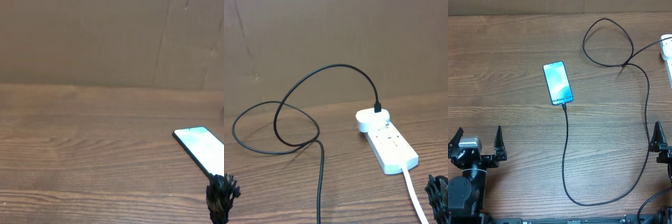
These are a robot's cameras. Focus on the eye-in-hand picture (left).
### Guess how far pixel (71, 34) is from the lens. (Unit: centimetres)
54.8

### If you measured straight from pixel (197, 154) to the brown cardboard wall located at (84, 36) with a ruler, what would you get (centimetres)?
39.6

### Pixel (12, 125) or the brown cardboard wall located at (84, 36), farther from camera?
brown cardboard wall located at (84, 36)

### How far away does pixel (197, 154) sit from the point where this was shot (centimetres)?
37.6

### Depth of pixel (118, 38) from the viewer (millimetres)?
555

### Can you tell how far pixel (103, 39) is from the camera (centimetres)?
55.4

